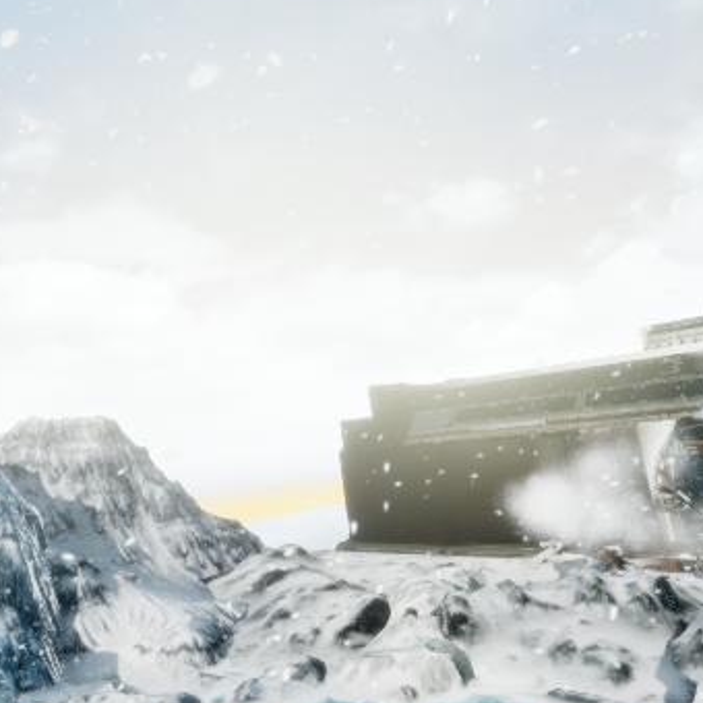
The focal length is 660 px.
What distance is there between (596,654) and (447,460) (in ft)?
26.0

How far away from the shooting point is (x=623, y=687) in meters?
11.0

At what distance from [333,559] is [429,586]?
5.44m

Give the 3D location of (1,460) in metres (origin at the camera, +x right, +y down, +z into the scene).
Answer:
(-10.88, 3.38, 19.25)

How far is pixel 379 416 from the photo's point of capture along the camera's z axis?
22.0m

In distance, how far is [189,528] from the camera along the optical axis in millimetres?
19292

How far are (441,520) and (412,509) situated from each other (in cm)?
92

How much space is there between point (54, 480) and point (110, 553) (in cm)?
317

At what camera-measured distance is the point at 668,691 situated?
1088 cm

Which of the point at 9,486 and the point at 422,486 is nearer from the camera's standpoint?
the point at 9,486

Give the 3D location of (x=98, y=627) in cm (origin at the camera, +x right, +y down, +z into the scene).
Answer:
(-568, 607, 1438)

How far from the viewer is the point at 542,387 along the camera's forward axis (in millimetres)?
20229

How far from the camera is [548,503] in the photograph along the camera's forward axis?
17.7 m

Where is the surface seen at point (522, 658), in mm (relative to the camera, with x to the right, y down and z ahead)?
(2699, 5123, 12194)

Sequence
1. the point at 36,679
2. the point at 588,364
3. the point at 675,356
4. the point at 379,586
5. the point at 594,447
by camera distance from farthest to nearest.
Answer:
1. the point at 588,364
2. the point at 675,356
3. the point at 594,447
4. the point at 379,586
5. the point at 36,679

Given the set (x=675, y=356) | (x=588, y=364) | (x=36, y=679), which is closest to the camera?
(x=36, y=679)

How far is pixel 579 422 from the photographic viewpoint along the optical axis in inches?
694

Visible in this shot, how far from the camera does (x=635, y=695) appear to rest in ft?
35.5

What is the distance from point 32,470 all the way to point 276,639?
32.2 feet

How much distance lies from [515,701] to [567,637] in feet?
4.95

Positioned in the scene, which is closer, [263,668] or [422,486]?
[263,668]

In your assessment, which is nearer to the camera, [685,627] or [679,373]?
[685,627]

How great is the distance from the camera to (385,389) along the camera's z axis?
947 inches
